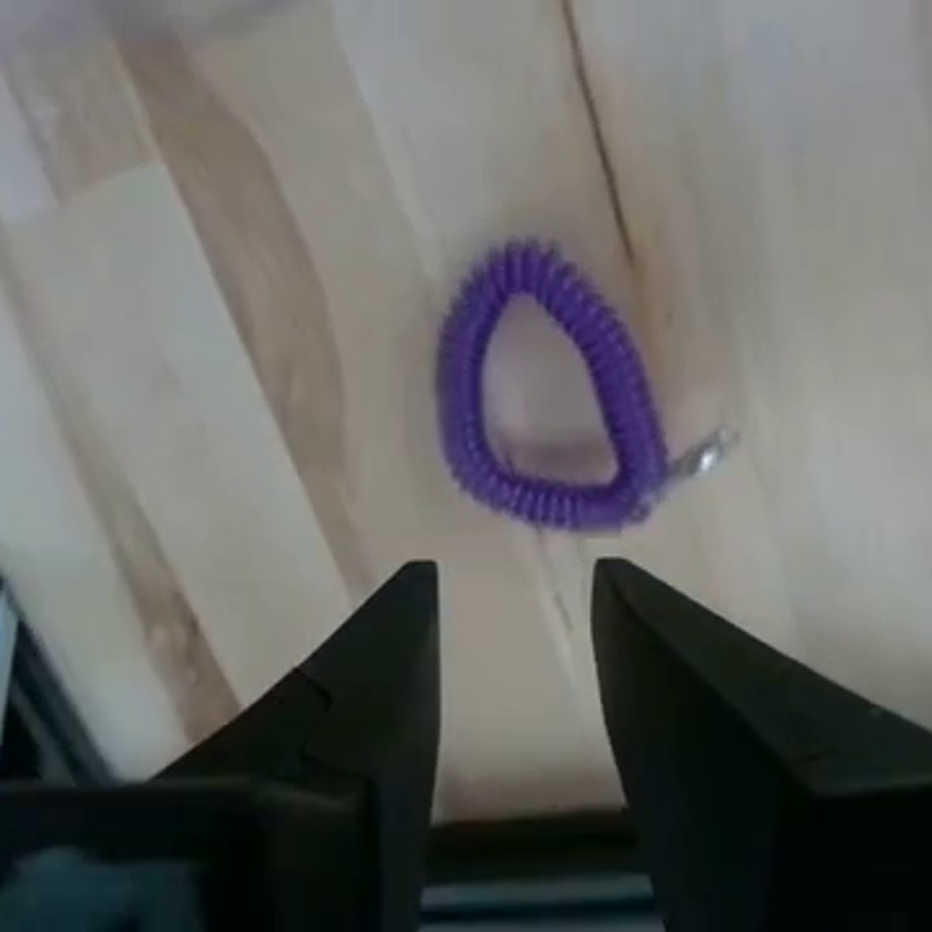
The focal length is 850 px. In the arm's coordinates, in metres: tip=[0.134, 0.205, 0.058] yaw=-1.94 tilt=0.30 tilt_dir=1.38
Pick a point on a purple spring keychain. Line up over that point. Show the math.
Purple spring keychain: at (547, 389)
Going straight down, the gripper lands at: (600, 430)
Error right in the picture ≈ -0.011 m
Error up in the picture ≈ 0.007 m
Picture right, in the arm's axes = (cos(yaw), sin(yaw)) = (cos(-1.94), sin(-1.94)) = (-0.361, -0.933)
Picture up, in the arm's axes = (-sin(yaw), cos(yaw)) = (0.933, -0.361)
Move = error right × picture right + error up × picture up = -0.011 × (-0.361, -0.933) + 0.007 × (0.933, -0.361) = (0.011, 0.008) m
Goal = tip + move = (0.134, 0.205) + (0.011, 0.008) = (0.145, 0.213) m
Length of the move = √(0.011² + 0.008²) = 0.014 m
Lined up before the move (within 0.02 m)? 0.014 < 0.02, so yes
